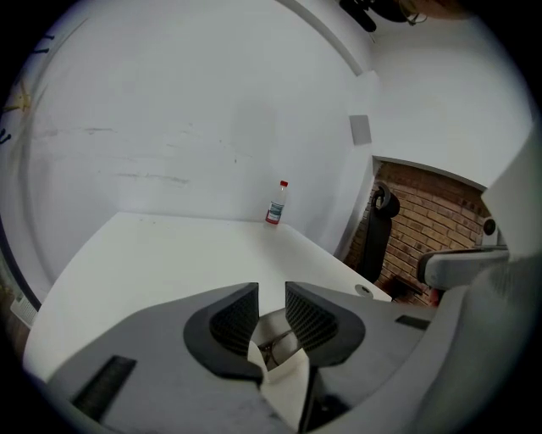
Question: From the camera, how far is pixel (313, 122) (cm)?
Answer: 61.4cm

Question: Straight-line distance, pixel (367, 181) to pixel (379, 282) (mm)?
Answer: 854mm

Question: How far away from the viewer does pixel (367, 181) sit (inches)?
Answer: 35.0in

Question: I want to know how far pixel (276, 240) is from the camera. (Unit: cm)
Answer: 52.1cm

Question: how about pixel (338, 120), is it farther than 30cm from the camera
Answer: yep

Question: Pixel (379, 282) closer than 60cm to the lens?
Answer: nope

